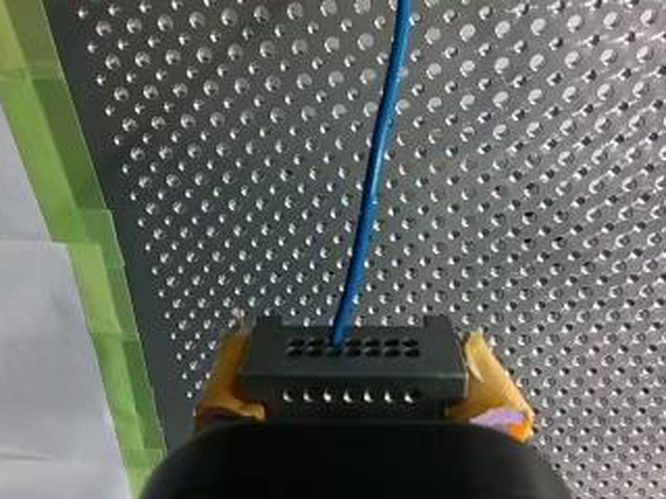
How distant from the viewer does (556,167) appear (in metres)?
0.398

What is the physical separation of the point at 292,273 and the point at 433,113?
0.504 feet

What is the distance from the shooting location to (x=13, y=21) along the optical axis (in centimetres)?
39.8

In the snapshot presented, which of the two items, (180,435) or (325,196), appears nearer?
(325,196)

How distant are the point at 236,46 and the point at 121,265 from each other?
0.617 ft

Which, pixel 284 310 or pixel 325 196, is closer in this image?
pixel 325 196

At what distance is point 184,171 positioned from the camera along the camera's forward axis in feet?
1.415

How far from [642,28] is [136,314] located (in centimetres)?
39.8

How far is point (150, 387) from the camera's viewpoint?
529mm

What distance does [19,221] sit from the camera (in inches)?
18.41

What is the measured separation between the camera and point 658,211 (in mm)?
408

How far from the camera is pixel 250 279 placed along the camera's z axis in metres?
0.469

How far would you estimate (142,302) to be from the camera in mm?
488

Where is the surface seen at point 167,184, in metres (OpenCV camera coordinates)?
(-0.114, -0.045, 0.437)

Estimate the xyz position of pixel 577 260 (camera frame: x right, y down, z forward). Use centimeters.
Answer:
(16.8, 0.8, 42.7)

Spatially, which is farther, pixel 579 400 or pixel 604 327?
pixel 579 400

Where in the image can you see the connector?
(348, 360)

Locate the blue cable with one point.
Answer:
[373, 188]

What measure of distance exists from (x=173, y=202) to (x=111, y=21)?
121 mm
